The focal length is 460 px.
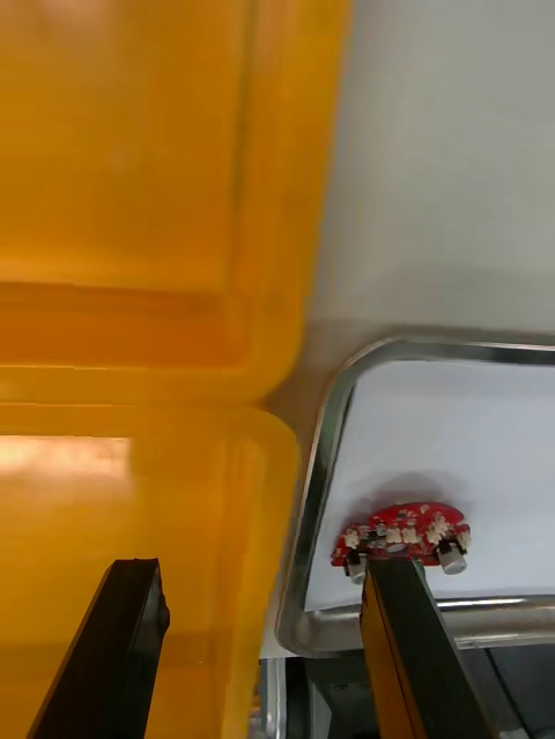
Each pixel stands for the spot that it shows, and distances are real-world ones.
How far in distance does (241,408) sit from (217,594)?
0.664 feet

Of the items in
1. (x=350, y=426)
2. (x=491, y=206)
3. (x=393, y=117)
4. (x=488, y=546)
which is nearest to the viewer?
(x=393, y=117)

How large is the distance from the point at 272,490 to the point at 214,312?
0.081 m

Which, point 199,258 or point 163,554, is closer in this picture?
point 199,258

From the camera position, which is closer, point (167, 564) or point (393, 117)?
point (393, 117)

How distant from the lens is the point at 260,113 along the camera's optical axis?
0.153m

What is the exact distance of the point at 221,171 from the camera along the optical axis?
19.1 cm

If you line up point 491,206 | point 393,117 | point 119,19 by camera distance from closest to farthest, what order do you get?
point 119,19
point 393,117
point 491,206

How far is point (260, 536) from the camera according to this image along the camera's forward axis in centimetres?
20.2

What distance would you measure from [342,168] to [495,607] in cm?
35.7

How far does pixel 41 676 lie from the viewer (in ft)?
1.089

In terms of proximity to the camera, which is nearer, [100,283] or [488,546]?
[100,283]

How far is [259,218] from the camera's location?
0.151 meters

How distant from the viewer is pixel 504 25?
180mm

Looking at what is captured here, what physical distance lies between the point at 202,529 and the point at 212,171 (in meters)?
0.210

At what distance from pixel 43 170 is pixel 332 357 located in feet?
0.516

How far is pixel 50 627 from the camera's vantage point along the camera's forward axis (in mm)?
310

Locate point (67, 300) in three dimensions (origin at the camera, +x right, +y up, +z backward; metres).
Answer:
(-0.086, 0.025, -0.196)

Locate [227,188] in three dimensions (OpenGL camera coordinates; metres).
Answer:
(-0.017, 0.073, -0.195)

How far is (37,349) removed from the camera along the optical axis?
15.9 cm

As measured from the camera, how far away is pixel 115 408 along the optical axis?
0.533ft

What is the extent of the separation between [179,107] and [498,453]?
0.267 m

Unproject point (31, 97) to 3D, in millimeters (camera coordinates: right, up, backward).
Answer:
(-89, 99, -170)
